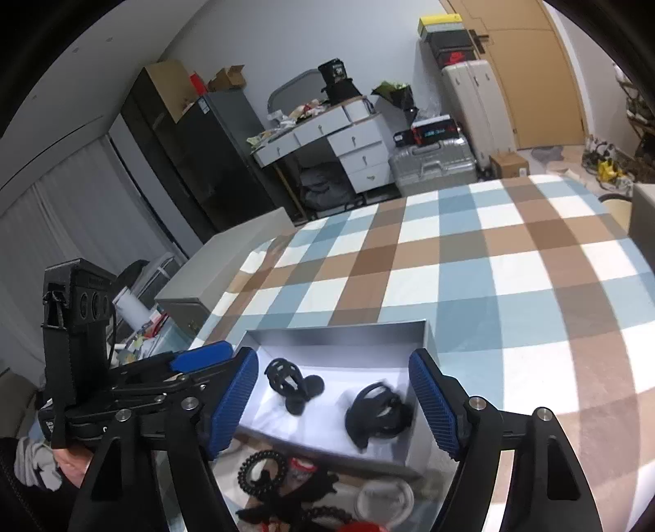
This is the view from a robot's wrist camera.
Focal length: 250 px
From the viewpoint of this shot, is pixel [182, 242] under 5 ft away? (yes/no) No.
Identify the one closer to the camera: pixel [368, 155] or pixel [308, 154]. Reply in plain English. Of pixel [368, 155] and pixel [308, 154], the lower depth value goes to pixel [368, 155].
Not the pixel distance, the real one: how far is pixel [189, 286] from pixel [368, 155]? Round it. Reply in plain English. A straight line from pixel [189, 286] to pixel [368, 155] would be 4 ft long.
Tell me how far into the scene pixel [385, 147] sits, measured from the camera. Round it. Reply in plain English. The depth of pixel [385, 147] is 5 ft.
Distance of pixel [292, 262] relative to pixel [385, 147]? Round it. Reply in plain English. The real-world distance between pixel [385, 147] and pixel [292, 262] is approximately 4 ft.
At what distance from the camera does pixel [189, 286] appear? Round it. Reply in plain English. Seen from the camera, pixel [189, 286] lies at a depth of 2 ft.
